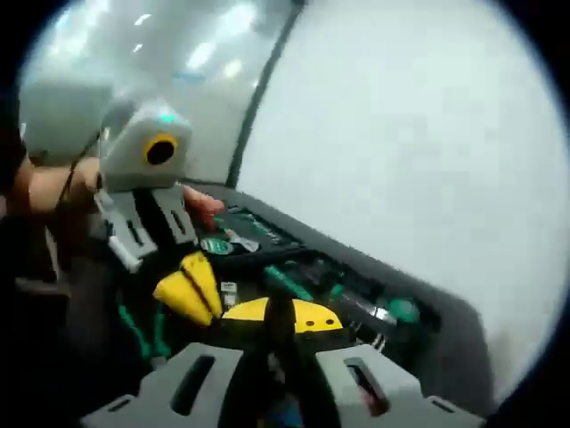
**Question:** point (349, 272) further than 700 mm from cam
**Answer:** no

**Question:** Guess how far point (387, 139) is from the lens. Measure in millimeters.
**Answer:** 487 mm

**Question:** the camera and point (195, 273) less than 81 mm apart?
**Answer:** no

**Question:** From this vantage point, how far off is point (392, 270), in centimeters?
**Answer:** 43.0 cm

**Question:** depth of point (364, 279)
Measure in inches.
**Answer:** 12.2 in

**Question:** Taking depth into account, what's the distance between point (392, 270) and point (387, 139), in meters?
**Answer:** 0.389 m

